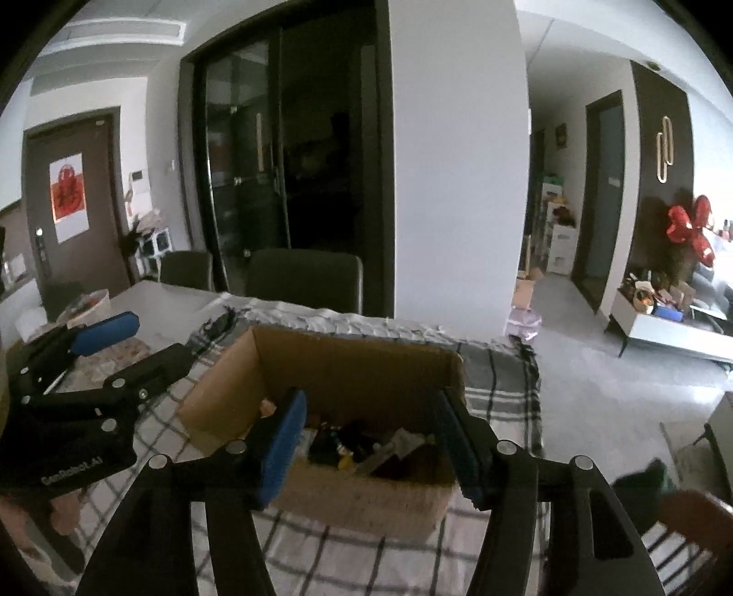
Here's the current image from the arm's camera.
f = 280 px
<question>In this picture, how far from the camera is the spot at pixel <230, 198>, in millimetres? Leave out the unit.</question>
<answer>1612</answer>
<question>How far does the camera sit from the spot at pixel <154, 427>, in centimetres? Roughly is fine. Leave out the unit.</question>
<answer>33</answer>
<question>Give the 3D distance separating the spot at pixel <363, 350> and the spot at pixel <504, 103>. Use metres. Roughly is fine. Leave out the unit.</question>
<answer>1.20</answer>
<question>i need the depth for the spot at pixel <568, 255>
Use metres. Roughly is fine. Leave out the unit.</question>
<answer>2.63</answer>
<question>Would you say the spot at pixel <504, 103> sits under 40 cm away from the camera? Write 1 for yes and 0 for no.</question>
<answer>0</answer>
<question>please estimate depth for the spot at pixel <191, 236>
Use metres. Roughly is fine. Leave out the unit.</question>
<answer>1.71</answer>
